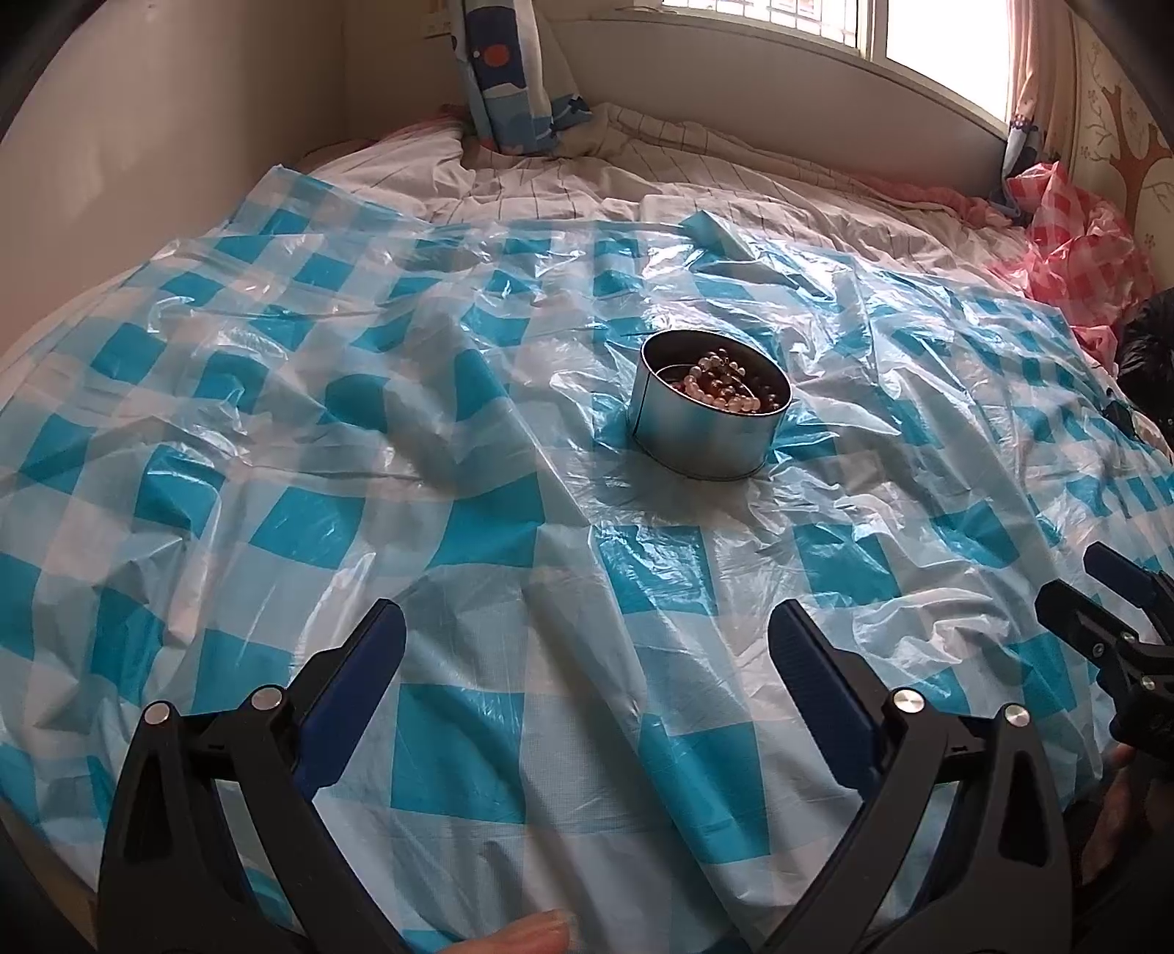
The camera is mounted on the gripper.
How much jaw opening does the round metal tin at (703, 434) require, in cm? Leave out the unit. 8.8
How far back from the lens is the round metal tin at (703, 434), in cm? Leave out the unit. 24.2
